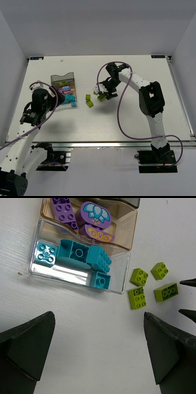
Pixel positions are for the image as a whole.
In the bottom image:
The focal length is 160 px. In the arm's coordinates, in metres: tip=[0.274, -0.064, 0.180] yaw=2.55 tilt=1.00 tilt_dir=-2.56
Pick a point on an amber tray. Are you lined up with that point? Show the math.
Amber tray: pixel (128, 228)
Going straight down, the gripper lands at: (54, 306)
Offset right in the image ≈ 0.126 m
Offset up in the image ≈ 0.152 m
Image right, in the arm's axes = (cos(yaw), sin(yaw)) = (cos(2.55), sin(2.55)) = (-0.830, 0.558)
Image up, in the arm's axes = (-sin(yaw), cos(yaw)) = (-0.558, -0.830)
Move = offset right × image right + offset up × image up = 0.126 × (-0.830, 0.558) + 0.152 × (-0.558, -0.830) = (-0.189, -0.056) m
Goal = tip + move = (0.274, -0.064) + (-0.189, -0.056) = (0.085, -0.120) m
Length of the move = √((-0.189)² + (-0.056)²) = 0.197 m
Lined up (within 0.02 m)? 0.197 ≥ 0.02, so no
